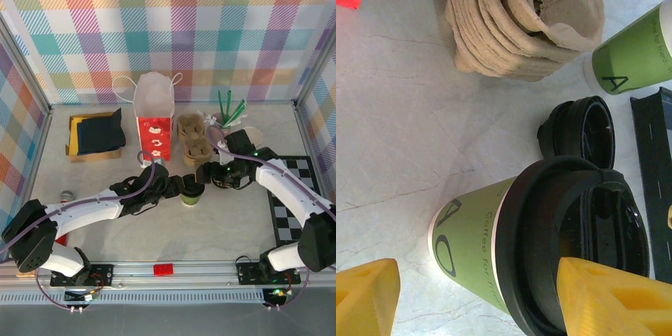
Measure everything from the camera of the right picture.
forward distance from the jaw tips along the approach axis to the loose black lid seen at <581, 129>	6 inches.
